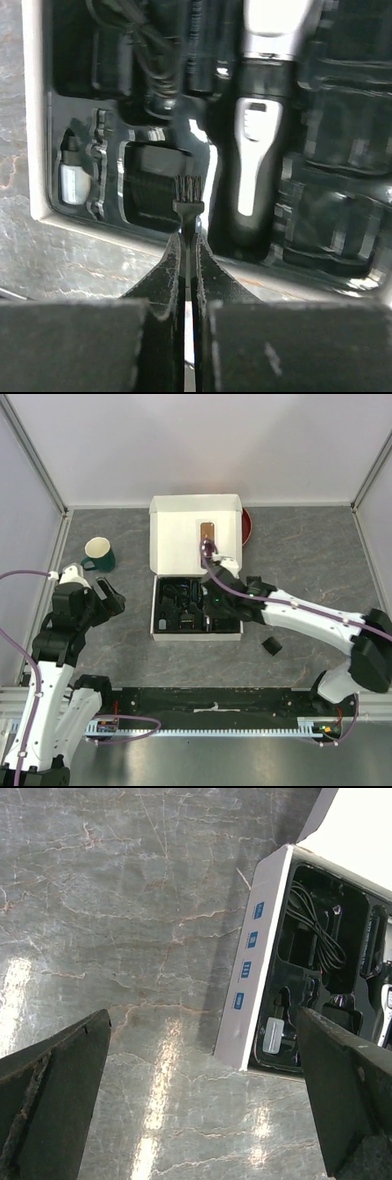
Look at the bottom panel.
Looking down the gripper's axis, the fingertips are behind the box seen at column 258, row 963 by 11.9 cm.
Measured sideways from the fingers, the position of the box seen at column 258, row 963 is 4.8 cm to the right.
